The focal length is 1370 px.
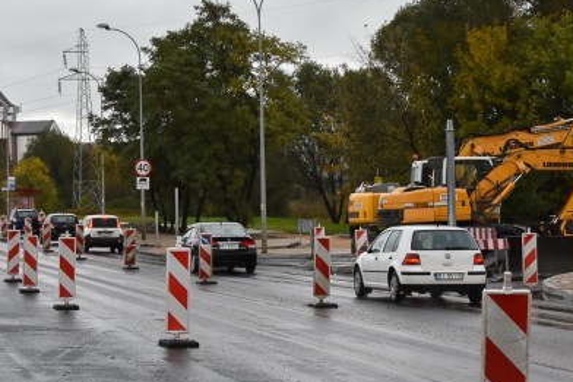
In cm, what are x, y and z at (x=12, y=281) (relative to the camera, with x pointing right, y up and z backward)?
(-629, -208, -3165)

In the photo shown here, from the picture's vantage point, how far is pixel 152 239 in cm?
7127

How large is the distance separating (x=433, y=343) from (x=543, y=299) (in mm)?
9953

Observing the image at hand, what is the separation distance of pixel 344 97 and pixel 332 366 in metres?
56.3

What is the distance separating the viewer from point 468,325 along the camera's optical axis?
1992cm

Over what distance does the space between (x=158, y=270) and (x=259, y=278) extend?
5572 mm

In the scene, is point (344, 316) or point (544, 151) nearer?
point (344, 316)

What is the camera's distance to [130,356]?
50.6 feet

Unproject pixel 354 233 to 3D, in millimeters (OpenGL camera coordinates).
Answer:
(2120, -1322, -42784)

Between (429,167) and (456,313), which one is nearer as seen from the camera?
(456,313)

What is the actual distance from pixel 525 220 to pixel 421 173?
11.2 meters

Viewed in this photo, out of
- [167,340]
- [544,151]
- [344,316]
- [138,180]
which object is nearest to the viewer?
[167,340]

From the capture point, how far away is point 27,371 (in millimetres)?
13858

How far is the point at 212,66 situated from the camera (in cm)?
7019

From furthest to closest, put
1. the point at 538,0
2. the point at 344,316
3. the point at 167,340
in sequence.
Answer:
the point at 538,0
the point at 344,316
the point at 167,340

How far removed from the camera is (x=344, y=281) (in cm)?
3402

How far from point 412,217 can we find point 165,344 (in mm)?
20484

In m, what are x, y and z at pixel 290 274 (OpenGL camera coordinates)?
(0.10, -2.28, -37.58)

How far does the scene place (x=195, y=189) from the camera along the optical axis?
69.3m

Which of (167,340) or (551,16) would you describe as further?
(551,16)

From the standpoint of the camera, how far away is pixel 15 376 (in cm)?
1336

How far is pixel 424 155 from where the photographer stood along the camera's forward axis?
66930mm

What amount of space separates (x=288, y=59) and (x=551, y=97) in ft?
51.7
